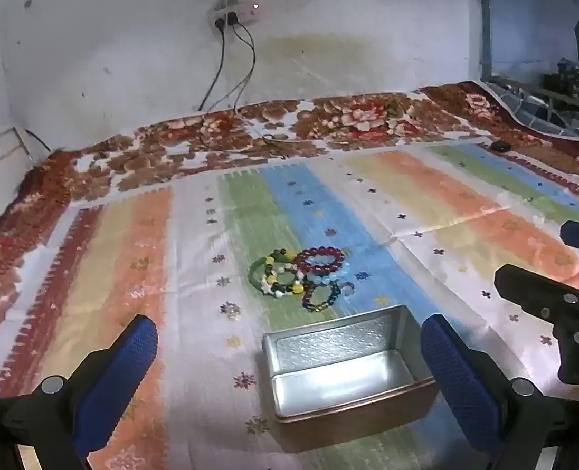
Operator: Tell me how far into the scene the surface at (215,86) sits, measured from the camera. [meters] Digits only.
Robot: 1.124
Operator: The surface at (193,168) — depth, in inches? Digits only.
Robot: 34.2
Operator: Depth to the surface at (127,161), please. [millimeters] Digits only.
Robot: 937
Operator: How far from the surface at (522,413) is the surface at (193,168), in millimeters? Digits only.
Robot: 907
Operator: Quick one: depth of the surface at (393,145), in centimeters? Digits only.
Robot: 94.4
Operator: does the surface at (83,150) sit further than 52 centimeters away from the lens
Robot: yep
